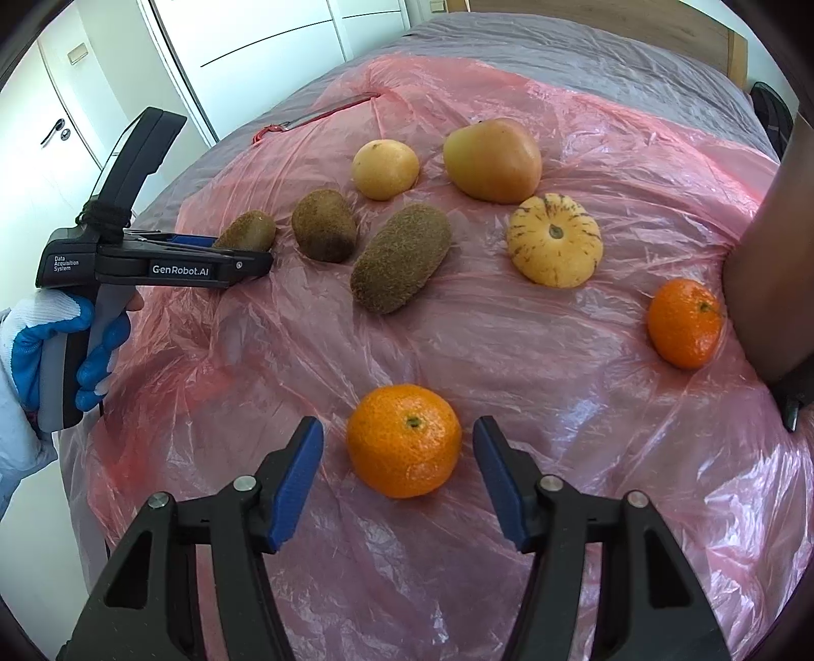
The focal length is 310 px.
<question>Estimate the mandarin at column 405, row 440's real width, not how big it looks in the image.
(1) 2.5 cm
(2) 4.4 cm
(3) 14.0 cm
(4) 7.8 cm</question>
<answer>(2)</answer>
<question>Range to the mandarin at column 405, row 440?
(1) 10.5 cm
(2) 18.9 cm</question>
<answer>(1)</answer>
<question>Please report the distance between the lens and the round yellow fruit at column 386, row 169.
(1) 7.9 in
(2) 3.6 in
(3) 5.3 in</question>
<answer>(1)</answer>
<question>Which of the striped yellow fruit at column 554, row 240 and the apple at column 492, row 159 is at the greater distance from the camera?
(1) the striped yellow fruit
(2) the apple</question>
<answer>(2)</answer>
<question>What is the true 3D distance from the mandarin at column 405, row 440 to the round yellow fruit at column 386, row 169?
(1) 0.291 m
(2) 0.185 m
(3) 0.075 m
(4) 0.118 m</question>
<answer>(2)</answer>
